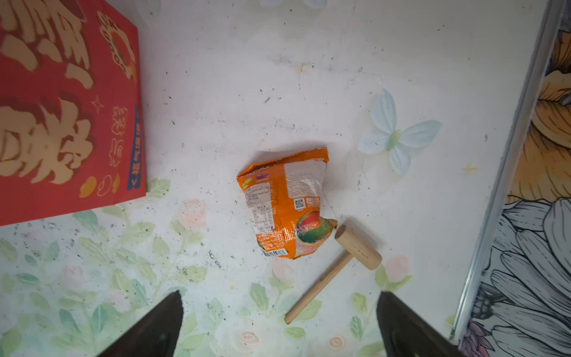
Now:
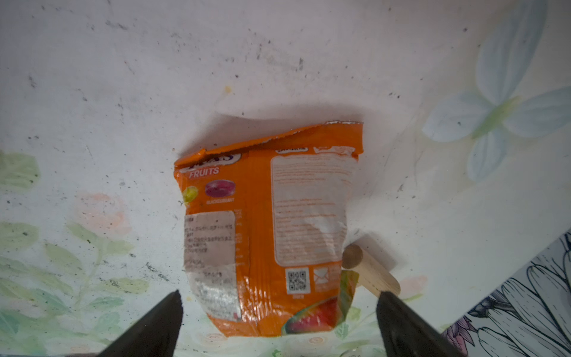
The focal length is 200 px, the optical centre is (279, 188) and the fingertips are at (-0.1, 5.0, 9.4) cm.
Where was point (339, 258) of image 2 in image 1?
[318, 195]
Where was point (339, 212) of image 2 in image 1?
[316, 177]
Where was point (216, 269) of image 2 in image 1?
[262, 204]
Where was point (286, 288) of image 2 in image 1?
[294, 207]
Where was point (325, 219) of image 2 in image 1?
[309, 179]
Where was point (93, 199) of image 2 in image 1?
[190, 203]
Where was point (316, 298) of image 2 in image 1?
[308, 210]
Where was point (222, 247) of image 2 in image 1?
[264, 195]
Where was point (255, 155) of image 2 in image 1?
[276, 164]
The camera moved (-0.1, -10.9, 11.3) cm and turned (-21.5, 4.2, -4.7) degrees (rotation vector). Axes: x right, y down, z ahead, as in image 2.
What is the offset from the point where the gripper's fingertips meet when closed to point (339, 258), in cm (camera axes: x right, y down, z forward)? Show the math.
Match in image 1: (318, 195)
Lens distortion: small
Corrected for the turn = (318, 195) rotated by (21.5, -4.2, 4.7) degrees = (307, 120)
Shift in y = 120 - 258 = -138 px
Pixels from centre = 120 - 188 = -68 px
Depth = (focal length * move down - pixels from centre * move ahead) / shift = (200 * (-10.9) - (-68) * 11.3) / (-138) = (-2180 - (-768.4)) / (-138) = -1411.6 / (-138) = 10.2 cm
Right of the camera: about 3.1 cm
Down from the camera: about 3.3 cm
From the fingertips = (right, down, depth) - fingertips = (3.1, 3.3, 10.2) - (-0.1, 5.0, 9.4) = (3.2, -1.7, 0.8) cm
Between the fingers? maybe
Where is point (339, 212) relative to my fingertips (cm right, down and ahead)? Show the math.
Match in image 1: (316, 177)
Lens distortion: small
Corrected for the turn = (316, 177) rotated by (21.5, -4.2, 4.7) degrees = (308, 100)
Shift in y = 100 - 212 = -112 px
Pixels from centre = 100 - 188 = -88 px
Depth = (focal length * move down - pixels from centre * move ahead) / shift = (200 * (-10.9) - (-88) * 11.3) / (-112) = (-2180 - (-994.4)) / (-112) = -1185.6 / (-112) = 10.6 cm
Right of the camera = (x - centre x) * depth / focal length = (339 - 279) * 10.6 / 200 = 3.2 cm
Down from the camera = (y - centre y) * depth / focal length = (212 - 188) * 10.6 / 200 = 1.3 cm
From the fingertips = (right, down, depth) - fingertips = (3.2, 1.3, 10.6) - (-0.1, 5.0, 9.4) = (3.3, -3.7, 1.2) cm
Between the fingers? no
